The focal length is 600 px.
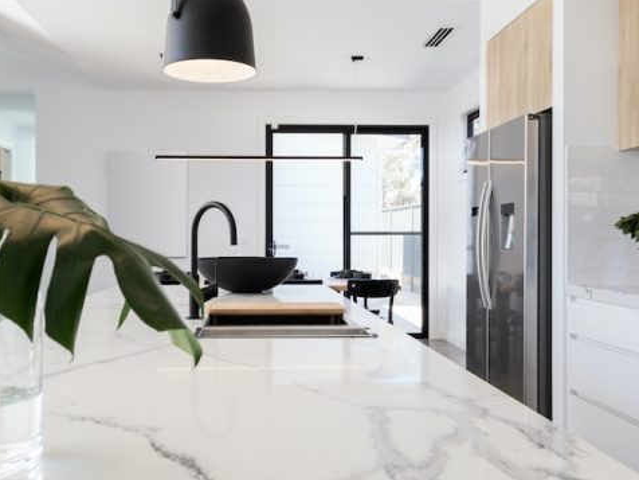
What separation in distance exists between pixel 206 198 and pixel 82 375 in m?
5.43

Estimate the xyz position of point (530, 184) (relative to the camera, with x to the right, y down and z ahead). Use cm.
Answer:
(105, -27, 309)

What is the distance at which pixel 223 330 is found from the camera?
154 cm

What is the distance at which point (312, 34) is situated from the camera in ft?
15.2

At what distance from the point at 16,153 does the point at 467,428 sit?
10.2m

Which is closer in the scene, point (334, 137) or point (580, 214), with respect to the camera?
point (580, 214)

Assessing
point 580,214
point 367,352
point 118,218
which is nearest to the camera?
point 367,352

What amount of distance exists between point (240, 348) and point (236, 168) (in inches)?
206

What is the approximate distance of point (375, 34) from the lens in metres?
4.69

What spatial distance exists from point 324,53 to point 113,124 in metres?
2.57

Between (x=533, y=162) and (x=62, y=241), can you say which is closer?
(x=62, y=241)

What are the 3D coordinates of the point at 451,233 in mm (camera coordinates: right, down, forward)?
(1374, -70, 6447)

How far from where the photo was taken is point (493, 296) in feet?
11.3

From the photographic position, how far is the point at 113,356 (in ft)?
3.99

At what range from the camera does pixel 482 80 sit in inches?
160

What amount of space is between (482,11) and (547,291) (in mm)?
2023

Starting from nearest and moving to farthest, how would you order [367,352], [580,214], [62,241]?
[62,241]
[367,352]
[580,214]

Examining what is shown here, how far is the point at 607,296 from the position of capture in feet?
8.74

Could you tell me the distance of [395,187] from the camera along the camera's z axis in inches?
265

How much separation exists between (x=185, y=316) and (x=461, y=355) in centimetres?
440

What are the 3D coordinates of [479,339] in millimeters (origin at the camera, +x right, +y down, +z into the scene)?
(946, 589, 3668)

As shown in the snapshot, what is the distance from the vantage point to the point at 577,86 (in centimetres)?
303

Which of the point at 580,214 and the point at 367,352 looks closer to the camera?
the point at 367,352
